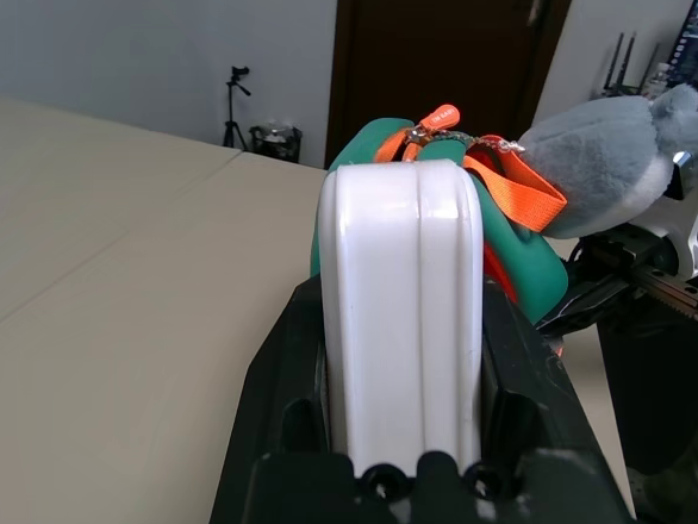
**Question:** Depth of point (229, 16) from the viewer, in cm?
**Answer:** I'd say 249.7 centimetres.

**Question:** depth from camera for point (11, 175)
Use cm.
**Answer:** 68.3 centimetres or so.

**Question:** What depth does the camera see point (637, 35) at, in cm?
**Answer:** Somewhere near 202.2 centimetres.

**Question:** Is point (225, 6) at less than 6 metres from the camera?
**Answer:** Yes

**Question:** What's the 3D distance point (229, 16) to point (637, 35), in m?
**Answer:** I get 1.984 metres.

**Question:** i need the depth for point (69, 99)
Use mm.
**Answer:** Around 1785 millimetres.

